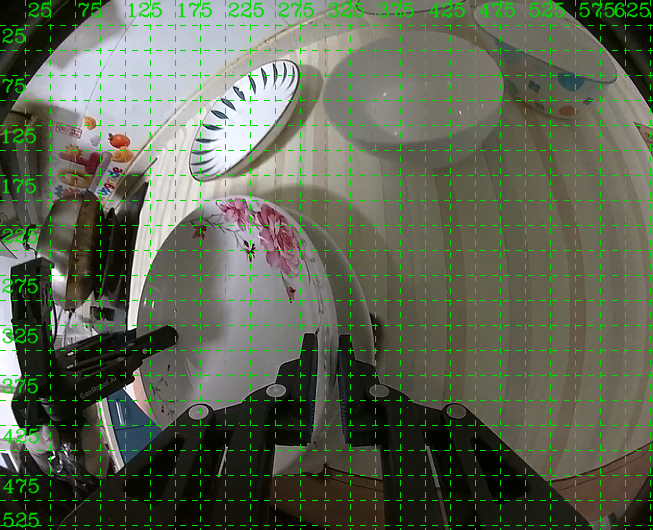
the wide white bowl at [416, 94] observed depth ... 15.3 cm
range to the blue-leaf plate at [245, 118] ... 25.7 cm
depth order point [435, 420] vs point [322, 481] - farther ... Point [322, 481]
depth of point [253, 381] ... 17.0 cm
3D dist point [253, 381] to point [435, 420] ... 14.2 cm
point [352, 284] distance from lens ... 12.9 cm
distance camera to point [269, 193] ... 21.3 cm
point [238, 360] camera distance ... 17.9 cm
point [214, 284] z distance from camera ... 19.0 cm
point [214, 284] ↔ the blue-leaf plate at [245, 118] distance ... 21.0 cm
